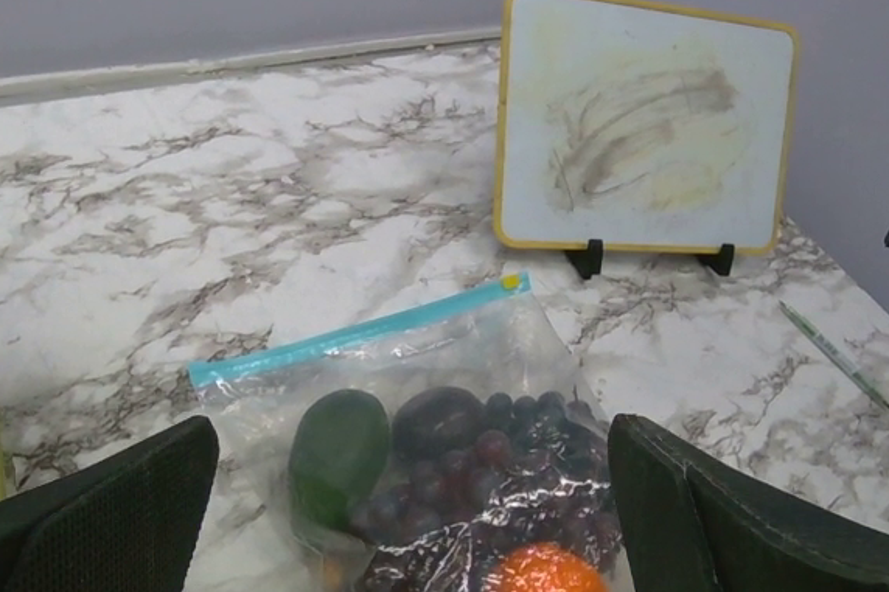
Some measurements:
1. Which direction and how far sideways to align the fingertips with the teal zipper strip at (212, 372) (inches)? A rough figure will do. Format: JSON Positive means right.
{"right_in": -6}
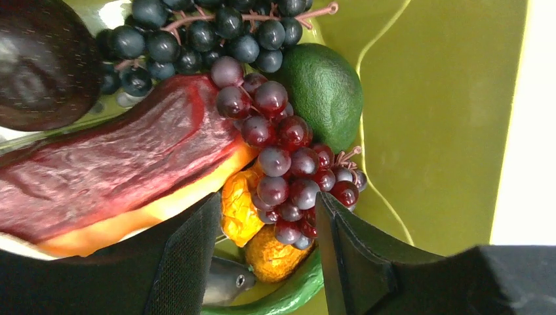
2. Which direction and how far sideways to align the fingertips with the green tub at (431, 50) (inches)? A rough figure will do. Format: JSON Positive means right.
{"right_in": 4}
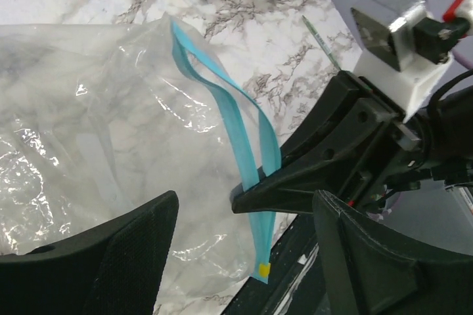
3. Which direction and how far sideways to align the fingertips with the bag at (119, 119) (inches)? A rough figure will do. Format: JSON Positive means right.
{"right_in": -6}
